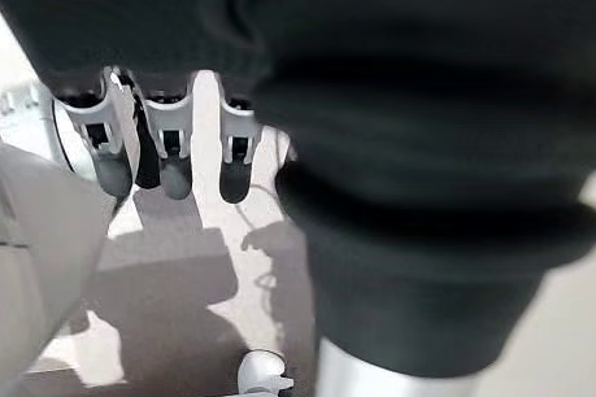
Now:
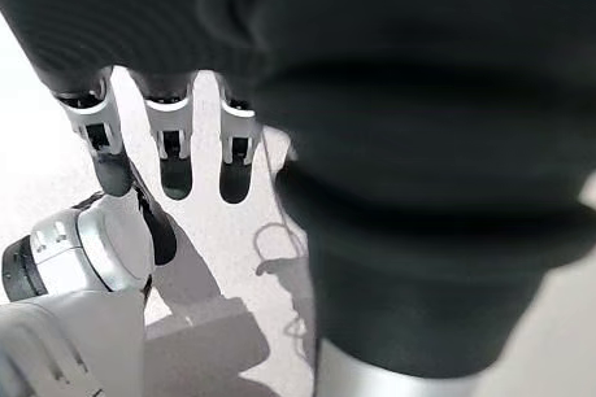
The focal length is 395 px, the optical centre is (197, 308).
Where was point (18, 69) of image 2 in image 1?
out of view
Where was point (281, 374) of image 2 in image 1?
[250, 320]
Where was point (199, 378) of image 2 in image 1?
[169, 310]
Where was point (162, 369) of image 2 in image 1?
[133, 295]
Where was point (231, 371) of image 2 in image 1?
[202, 308]
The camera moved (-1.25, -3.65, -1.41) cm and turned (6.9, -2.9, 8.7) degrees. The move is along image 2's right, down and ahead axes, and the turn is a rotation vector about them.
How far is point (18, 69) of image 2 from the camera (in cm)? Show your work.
Match in image 1: out of view, so can't triangulate
Estimated depth ≈ 58.7 cm
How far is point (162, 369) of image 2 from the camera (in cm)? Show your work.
Match in image 1: (133, 295)
Lens distortion: small
Corrected for the turn = (133, 295) rotated by (-6.9, 2.9, -8.7) degrees = (155, 351)
Parallax in y = 351 - 369 = -18 px
Pixels from centre = 351 - 308 = 43 px
Depth = (focal length · move down - pixels from centre · move ahead) / parallax = (395 · (-3.65) - 43 · (-1.41)) / (-18) = (-1441.75 - (-60.63)) / (-18) = -1381.12 / (-18) = 76.7 cm
